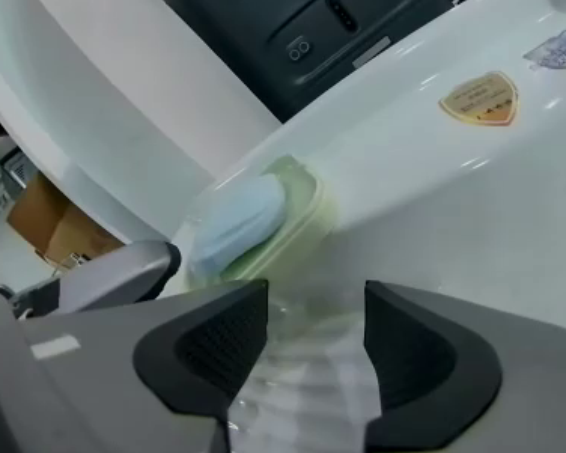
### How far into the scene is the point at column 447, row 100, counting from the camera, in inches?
Somewhere near 3.6 in.

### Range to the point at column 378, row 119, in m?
That's 0.127 m.

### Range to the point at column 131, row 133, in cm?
About 24.2 cm.

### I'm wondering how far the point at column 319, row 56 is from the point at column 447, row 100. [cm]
It comes to 39.8 cm.

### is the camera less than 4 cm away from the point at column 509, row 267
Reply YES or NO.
NO

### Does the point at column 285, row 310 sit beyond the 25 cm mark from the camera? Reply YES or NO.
NO

